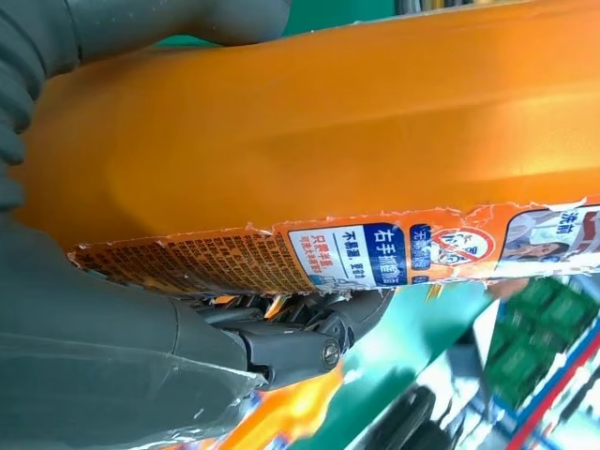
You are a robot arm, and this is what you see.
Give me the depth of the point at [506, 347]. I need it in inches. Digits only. 96.0
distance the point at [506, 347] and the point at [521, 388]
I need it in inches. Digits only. 9.7
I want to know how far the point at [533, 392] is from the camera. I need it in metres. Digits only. 2.272
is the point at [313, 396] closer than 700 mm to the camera yes
